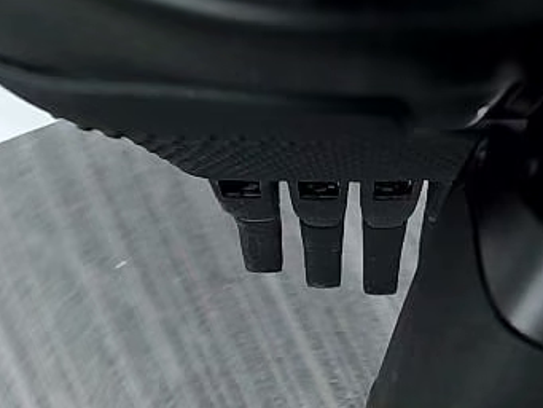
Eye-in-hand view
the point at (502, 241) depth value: 6 cm.
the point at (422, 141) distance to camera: 7 cm.
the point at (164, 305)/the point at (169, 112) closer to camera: The point at (169, 112).
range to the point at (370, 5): 5 cm.
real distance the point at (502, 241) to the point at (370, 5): 3 cm.
